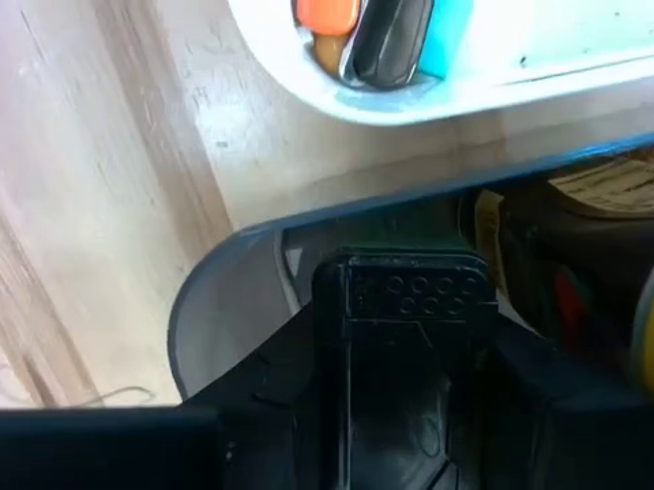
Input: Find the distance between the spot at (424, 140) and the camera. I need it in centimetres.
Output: 15.0
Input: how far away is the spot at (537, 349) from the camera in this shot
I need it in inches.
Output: 2.9
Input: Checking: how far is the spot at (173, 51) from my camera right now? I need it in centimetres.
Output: 14.3
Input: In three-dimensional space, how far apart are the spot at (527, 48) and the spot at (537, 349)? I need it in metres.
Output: 0.106
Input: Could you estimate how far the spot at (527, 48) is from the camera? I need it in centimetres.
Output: 13.7
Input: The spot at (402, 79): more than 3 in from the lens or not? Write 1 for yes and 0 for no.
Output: 1
